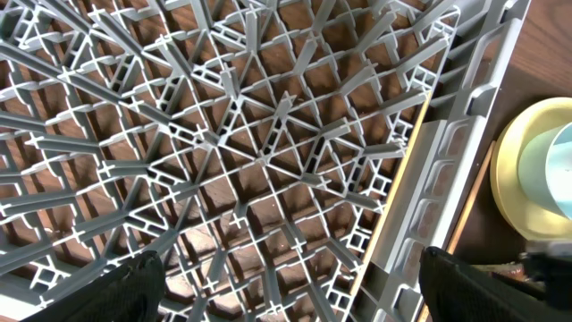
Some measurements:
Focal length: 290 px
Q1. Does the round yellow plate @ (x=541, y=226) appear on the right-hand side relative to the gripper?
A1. Yes.

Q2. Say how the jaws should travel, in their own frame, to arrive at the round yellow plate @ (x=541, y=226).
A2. 31.0 cm to the right, 15.4 cm down, 21.1 cm forward.

